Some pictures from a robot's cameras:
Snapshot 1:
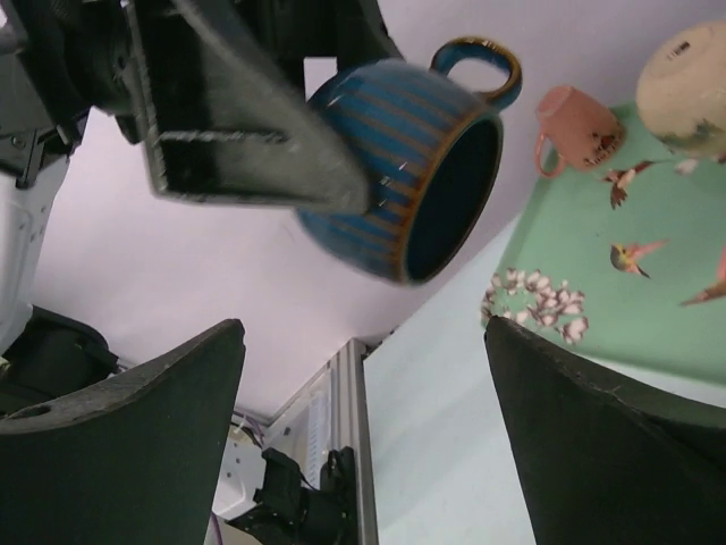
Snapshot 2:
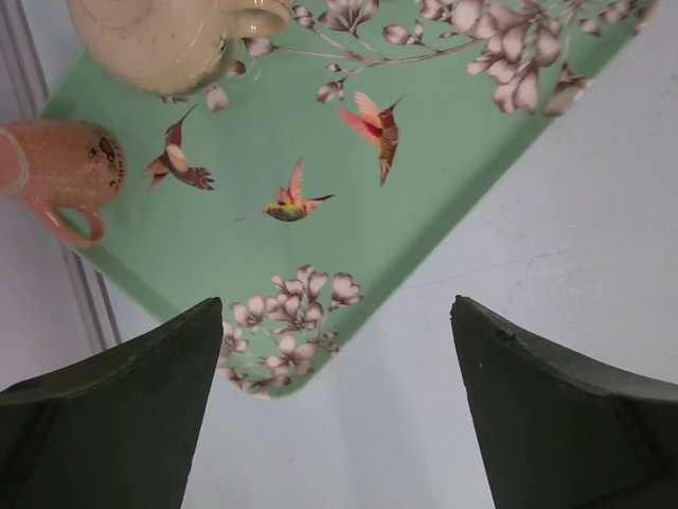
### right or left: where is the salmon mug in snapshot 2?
left

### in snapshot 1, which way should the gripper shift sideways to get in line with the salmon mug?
right

